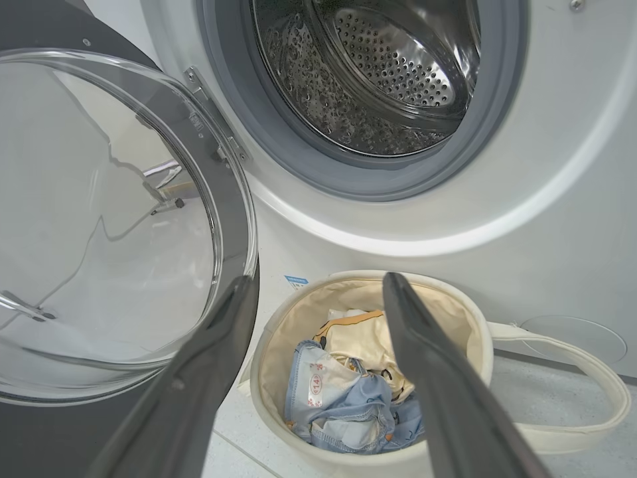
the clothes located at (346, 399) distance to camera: 14.3 in
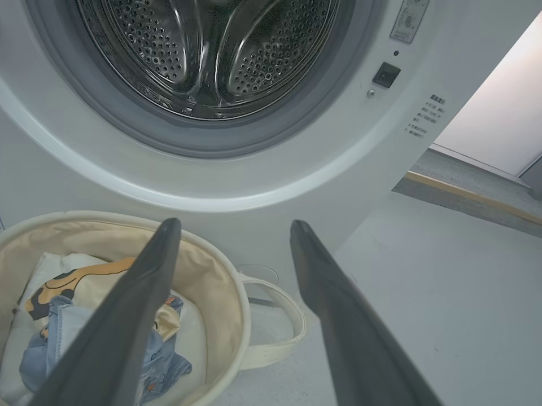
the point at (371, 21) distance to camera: 10.4 in
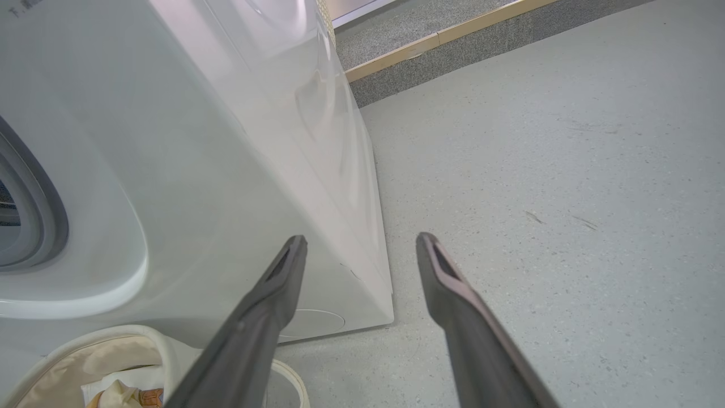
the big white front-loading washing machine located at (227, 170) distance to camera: 6.5 in
